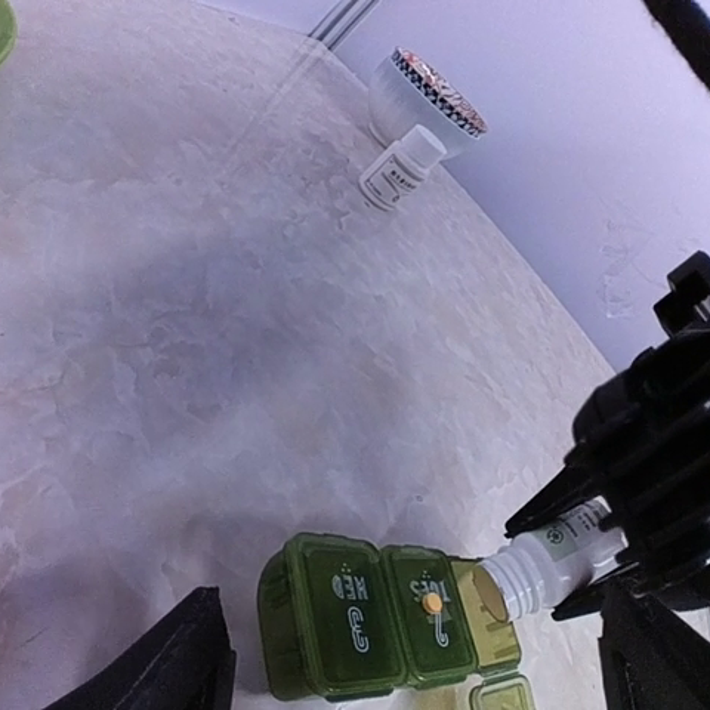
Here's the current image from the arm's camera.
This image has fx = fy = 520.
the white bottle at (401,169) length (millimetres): 64
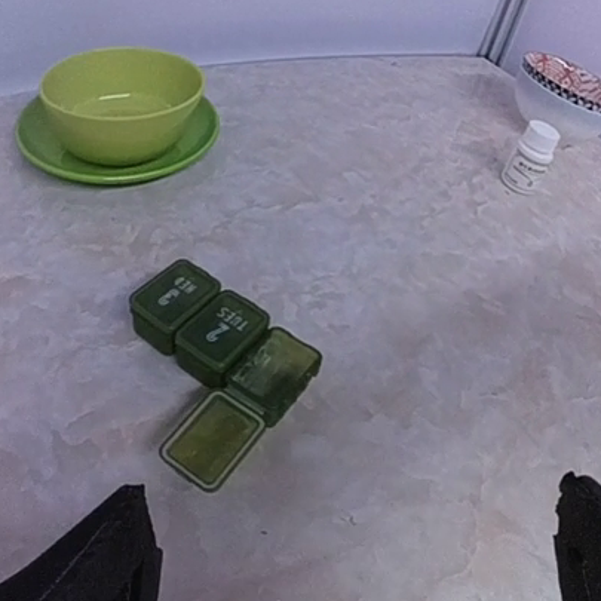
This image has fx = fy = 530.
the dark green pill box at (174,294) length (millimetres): 43
